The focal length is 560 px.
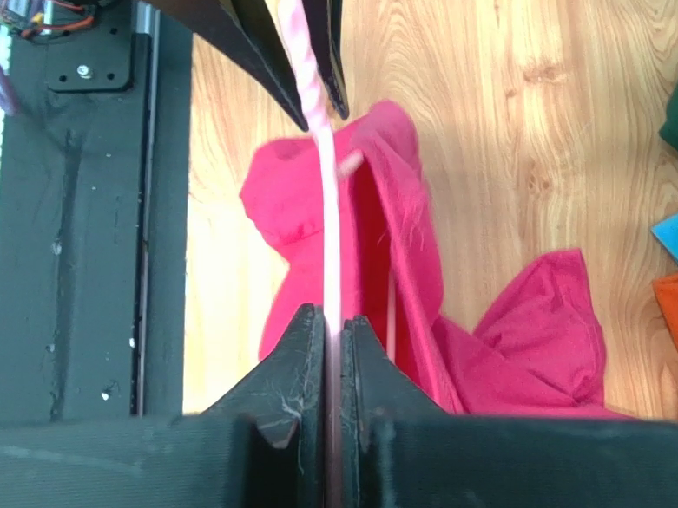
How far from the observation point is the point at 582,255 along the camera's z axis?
16.20 inches

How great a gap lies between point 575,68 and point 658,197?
0.12 metres

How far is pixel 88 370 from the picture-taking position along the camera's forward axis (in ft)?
1.39

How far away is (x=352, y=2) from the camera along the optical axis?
1.530 feet

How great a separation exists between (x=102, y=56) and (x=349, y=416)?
0.47 metres

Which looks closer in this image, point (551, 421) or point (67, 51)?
point (551, 421)

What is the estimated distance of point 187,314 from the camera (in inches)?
16.92

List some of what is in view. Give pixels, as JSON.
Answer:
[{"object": "hanger", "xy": [327, 243]}]

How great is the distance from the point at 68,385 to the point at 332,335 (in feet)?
1.21

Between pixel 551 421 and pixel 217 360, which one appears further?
pixel 217 360

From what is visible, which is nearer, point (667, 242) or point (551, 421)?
point (551, 421)

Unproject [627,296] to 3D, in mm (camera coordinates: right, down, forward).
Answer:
(214, 32, 413)

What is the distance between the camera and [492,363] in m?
0.38

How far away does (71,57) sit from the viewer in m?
0.46

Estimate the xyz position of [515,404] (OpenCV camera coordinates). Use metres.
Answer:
(0.118, 0.101, 0.371)

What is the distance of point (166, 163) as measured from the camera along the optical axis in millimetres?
458

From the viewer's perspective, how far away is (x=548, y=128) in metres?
0.44

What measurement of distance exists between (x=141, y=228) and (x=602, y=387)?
0.37m
